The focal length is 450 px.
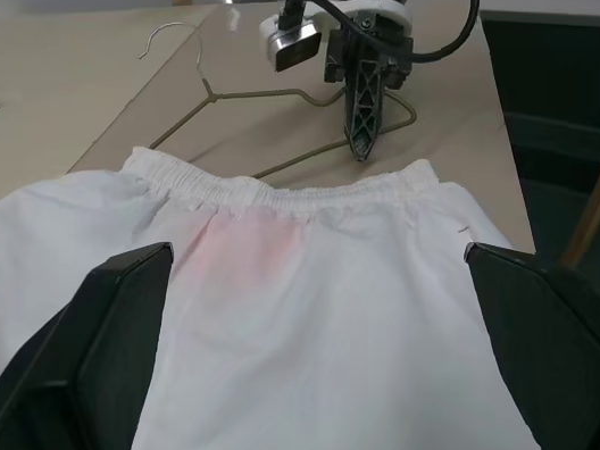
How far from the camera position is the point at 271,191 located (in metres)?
0.369

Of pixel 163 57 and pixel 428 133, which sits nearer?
pixel 428 133

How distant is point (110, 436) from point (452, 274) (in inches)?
10.29

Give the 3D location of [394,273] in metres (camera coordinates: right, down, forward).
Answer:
(0.061, 0.032, 0.298)

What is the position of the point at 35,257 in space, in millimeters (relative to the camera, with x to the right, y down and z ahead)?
(-199, 24, 328)

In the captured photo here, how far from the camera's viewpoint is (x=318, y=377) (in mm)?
251

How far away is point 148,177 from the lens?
39.5 cm

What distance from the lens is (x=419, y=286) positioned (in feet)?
0.954

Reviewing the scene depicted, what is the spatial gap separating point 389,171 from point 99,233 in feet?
0.788

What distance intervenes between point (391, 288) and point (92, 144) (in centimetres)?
35.8

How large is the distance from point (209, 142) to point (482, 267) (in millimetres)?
381

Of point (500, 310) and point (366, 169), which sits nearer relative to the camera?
point (500, 310)

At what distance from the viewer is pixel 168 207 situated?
1.202ft

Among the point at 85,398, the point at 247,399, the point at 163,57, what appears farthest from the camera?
the point at 163,57

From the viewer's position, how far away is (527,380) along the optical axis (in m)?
0.082

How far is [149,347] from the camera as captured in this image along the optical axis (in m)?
0.084

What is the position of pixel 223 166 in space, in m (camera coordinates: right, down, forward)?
(-0.071, -0.054, 0.415)

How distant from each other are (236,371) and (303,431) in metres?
0.051

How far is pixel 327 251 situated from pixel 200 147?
19.8 cm

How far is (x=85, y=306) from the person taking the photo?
68 mm

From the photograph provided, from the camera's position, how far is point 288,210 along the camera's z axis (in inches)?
13.75

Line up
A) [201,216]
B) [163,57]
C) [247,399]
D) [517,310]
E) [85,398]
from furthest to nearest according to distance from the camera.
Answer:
[163,57] → [201,216] → [247,399] → [517,310] → [85,398]

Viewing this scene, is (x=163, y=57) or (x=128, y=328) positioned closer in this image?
(x=128, y=328)
